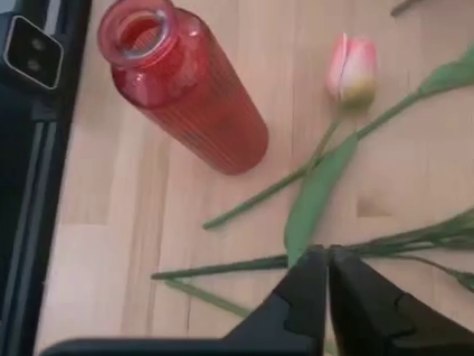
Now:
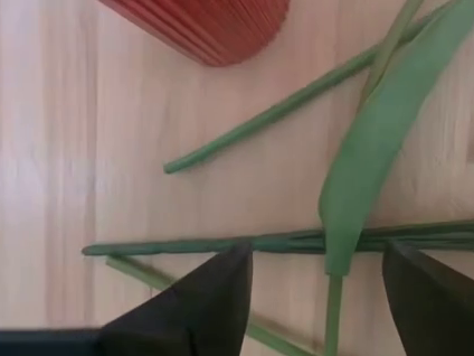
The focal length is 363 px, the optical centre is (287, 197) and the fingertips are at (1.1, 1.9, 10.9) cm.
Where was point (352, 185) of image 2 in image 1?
[299, 227]
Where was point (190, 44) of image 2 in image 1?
[219, 163]
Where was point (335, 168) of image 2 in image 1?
[291, 220]
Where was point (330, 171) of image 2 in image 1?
[287, 223]
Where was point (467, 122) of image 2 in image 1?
[355, 197]
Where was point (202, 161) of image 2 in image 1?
[223, 223]
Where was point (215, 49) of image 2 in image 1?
[231, 166]
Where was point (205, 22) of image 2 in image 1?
[226, 152]
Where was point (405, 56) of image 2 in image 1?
[320, 169]
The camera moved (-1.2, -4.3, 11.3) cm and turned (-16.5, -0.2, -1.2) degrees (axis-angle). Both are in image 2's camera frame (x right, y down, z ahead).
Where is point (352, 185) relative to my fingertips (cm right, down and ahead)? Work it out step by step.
Same point in image 1: (299, 227)
Lens distortion: small
Without the rotation = (299, 227) rotated by (16.5, 0.2, 1.2) degrees = (301, 122)
Parallax in y = 122 - 185 = -63 px
Pixels from centre = 122 - 197 = -75 px
Depth = (focal length * move down - pixels from centre * move ahead) / parallax = (363 * (-4.3) - (-75) * 11.3) / (-63) = (-1560.9 - (-847.5)) / (-63) = -713.4 / (-63) = 11.3 cm
Right of the camera = (x - centre x) * depth / focal length = (352 - 287) * 11.3 / 363 = 2.0 cm
Down from the camera = (y - centre y) * depth / focal length = (185 - 197) * 11.3 / 363 = -0.4 cm
From the fingertips = (right, down, depth) - fingertips = (2.0, -0.4, 11.3) - (1.1, 1.9, 10.9) = (0.9, -2.3, 0.4) cm
Would closing now pinch that exact spot? no
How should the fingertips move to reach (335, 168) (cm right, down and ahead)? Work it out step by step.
Same point in image 1: (291, 220)
Lens distortion: small
Without the rotation = (291, 220) rotated by (16.5, 0.2, 1.2) degrees = (293, 114)
Parallax in y = 114 - 168 = -54 px
Pixels from centre = 114 - 197 = -83 px
Depth = (focal length * move down - pixels from centre * move ahead) / parallax = (363 * (-4.3) - (-83) * 11.3) / (-54) = (-1560.9 - (-937.9)) / (-54) = -623 / (-54) = 11.5 cm
Right of the camera = (x - centre x) * depth / focal length = (335 - 287) * 11.5 / 363 = 1.5 cm
Down from the camera = (y - centre y) * depth / focal length = (168 - 197) * 11.5 / 363 = -0.9 cm
From the fingertips = (right, down, depth) - fingertips = (1.5, -0.9, 11.5) - (1.1, 1.9, 10.9) = (0.4, -2.8, 0.6) cm
Would closing now pinch that exact spot? no
